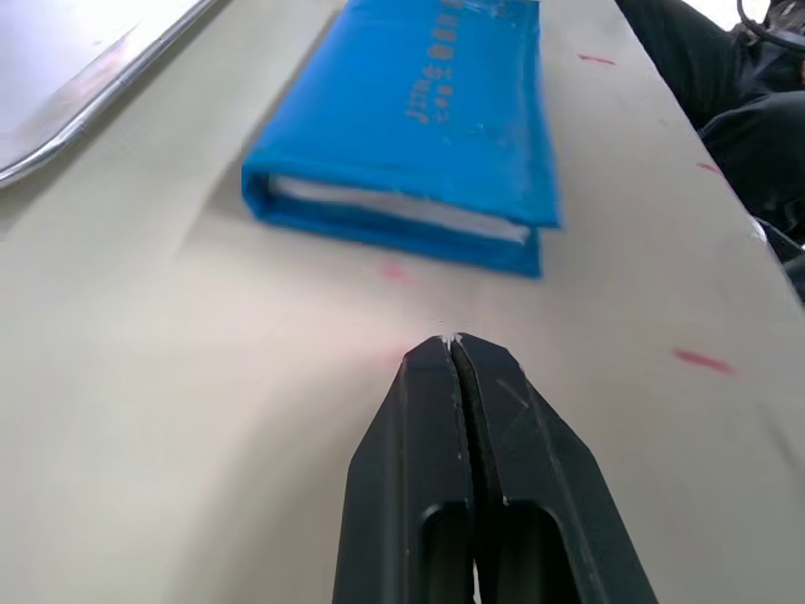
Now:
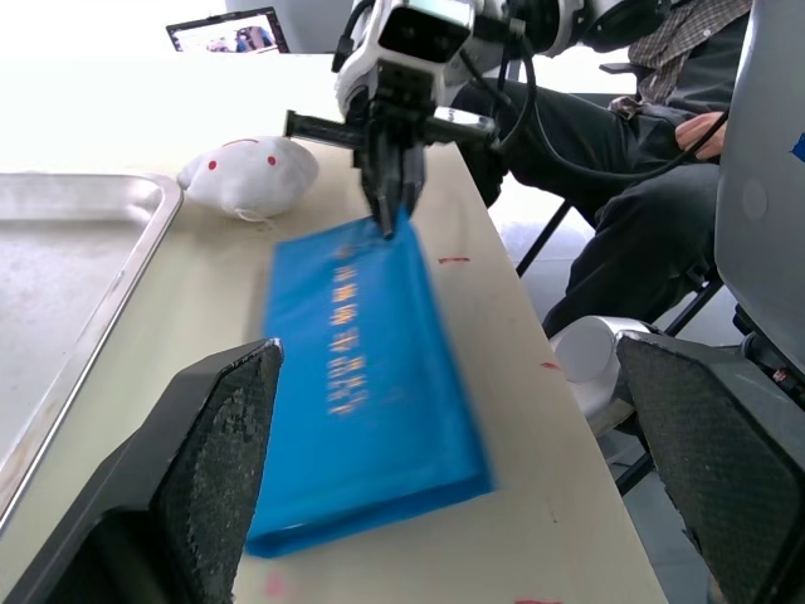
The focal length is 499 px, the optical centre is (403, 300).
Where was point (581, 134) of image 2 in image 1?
[693, 50]
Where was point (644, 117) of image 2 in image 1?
[770, 44]
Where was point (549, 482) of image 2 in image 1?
[710, 262]
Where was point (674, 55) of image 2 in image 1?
out of view
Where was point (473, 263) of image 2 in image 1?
[619, 68]
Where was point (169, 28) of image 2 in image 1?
out of view
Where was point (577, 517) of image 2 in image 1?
[745, 299]
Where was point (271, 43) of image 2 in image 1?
out of view
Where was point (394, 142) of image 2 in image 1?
out of view
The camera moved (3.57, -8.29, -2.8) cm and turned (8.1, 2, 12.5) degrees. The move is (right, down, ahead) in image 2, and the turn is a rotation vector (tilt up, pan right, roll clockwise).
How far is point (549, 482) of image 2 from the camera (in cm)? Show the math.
In image 1: (710, 262)
Lens distortion: small
Corrected for the turn = (710, 262) rotated by (-8.1, -2, -12.5) degrees = (676, 270)
Disparity in y = 270 - 482 = -212 px
Pixels from centre = 270 - 300 = -30 px
Depth = (focal length * move down - pixels from centre * move ahead) / disparity = (499 * (-8.29) - (-30) * (-2.8)) / (-212) = (-4136.71 - 84) / (-212) = -4220.71 / (-212) = 19.9 cm
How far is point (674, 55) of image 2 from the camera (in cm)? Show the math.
In image 1: out of view, so can't triangulate
Depth by eye ≈ 97.2 cm
